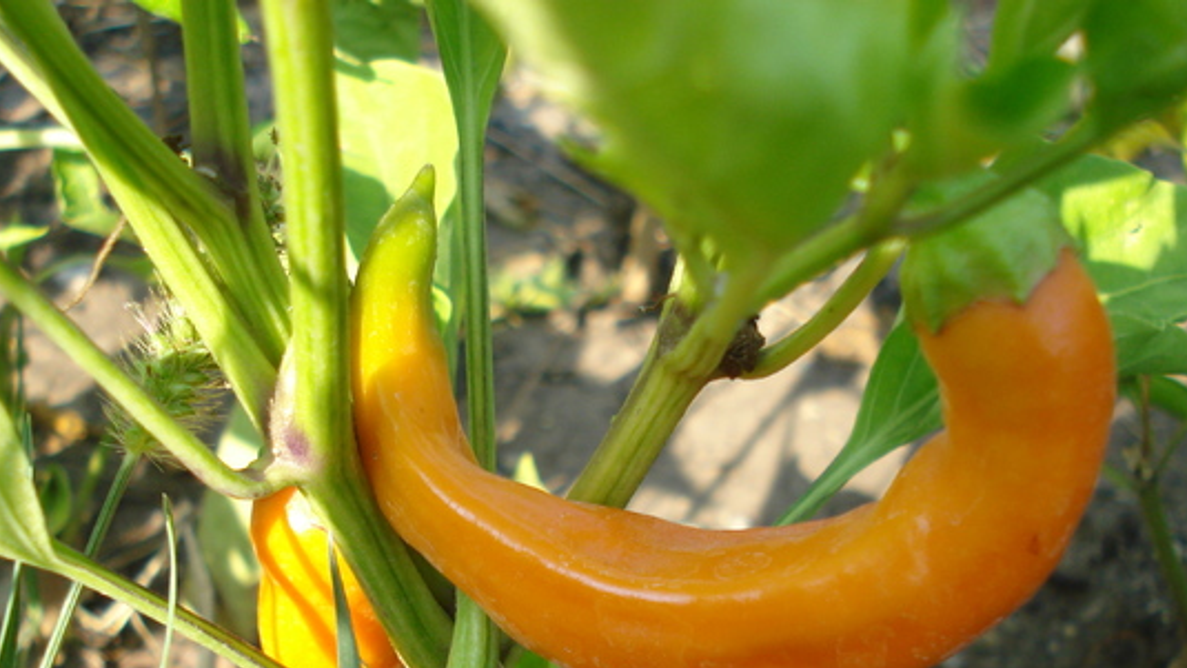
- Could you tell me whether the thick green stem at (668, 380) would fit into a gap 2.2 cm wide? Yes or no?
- Yes
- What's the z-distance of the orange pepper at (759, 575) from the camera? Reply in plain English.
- The camera depth at the orange pepper at (759, 575) is 25.0 cm.
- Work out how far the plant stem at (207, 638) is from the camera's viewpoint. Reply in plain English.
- The z-distance from the camera to the plant stem at (207, 638) is 29.3 cm.
